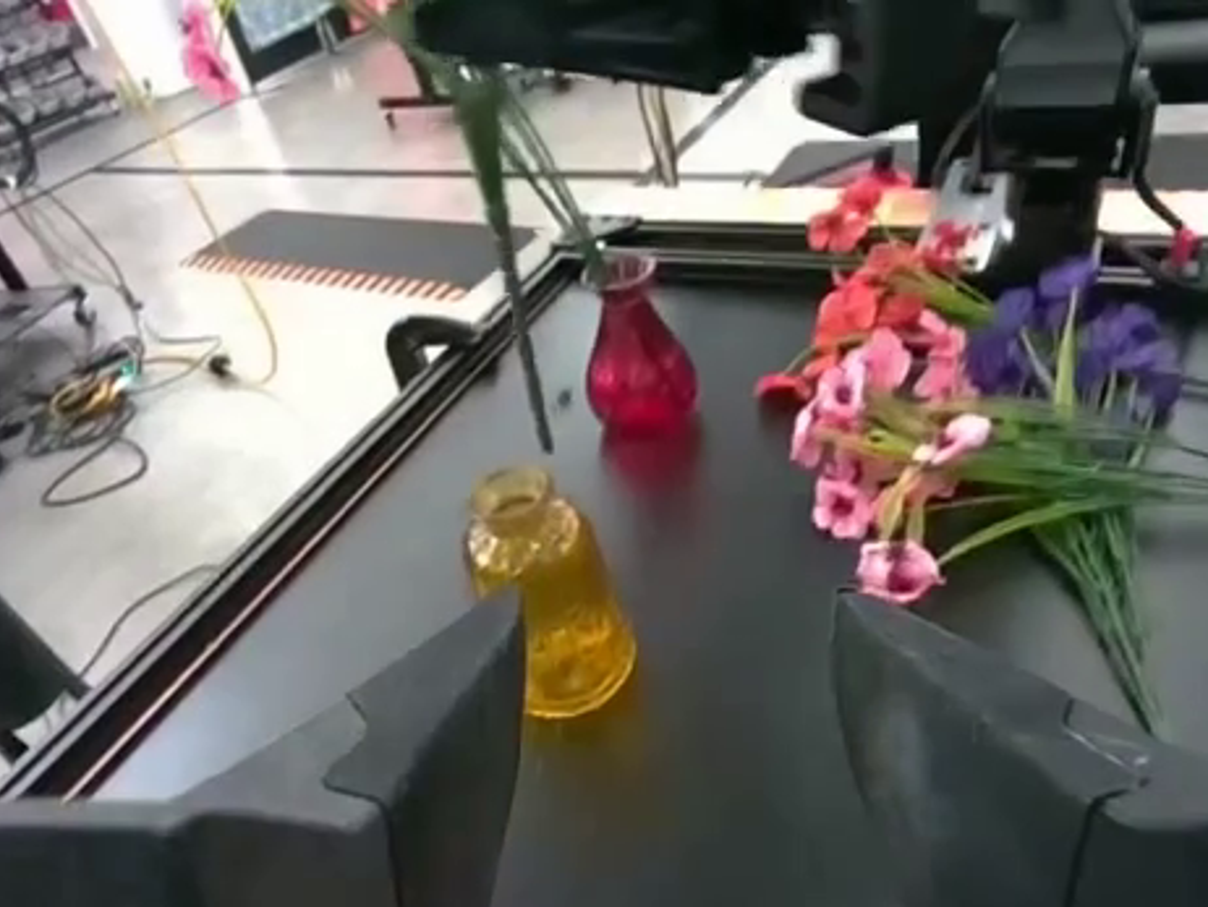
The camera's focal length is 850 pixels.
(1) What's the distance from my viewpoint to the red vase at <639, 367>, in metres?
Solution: approx. 0.497 metres
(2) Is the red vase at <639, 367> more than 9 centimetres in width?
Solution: no
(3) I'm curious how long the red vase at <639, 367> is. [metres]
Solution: approx. 0.109 metres
